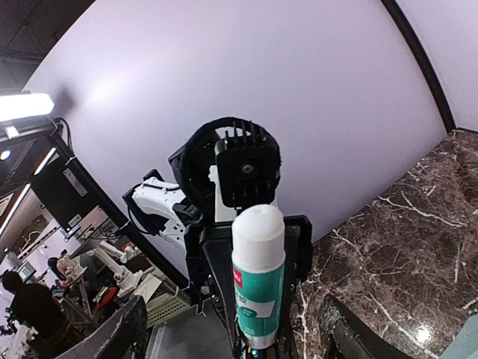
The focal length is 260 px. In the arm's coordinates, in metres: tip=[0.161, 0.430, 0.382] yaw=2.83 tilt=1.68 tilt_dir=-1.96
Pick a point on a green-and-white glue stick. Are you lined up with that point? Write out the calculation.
Green-and-white glue stick: at (258, 287)
Where the gripper would land if lowered straight down: below the picture
Error right in the picture ~ 0.011 m
Error up in the picture ~ 0.010 m
Picture right, in the arm's axes = (cos(yaw), sin(yaw)) = (cos(2.83), sin(2.83)) = (-0.952, 0.307)
Picture up, in the arm's axes = (-sin(yaw), cos(yaw)) = (-0.307, -0.952)
Move = error right * picture right + error up * picture up = 0.011 * (-0.952, 0.307) + 0.010 * (-0.307, -0.952) = (-0.014, -0.006) m
Goal = tip + move = (0.161, 0.430) + (-0.014, -0.006) = (0.147, 0.424) m
Length of the move = sqrt((-0.014)**2 + (-0.006)**2) = 0.015 m
Lined up (within 0.02 m)? 0.015 < 0.02, so yes
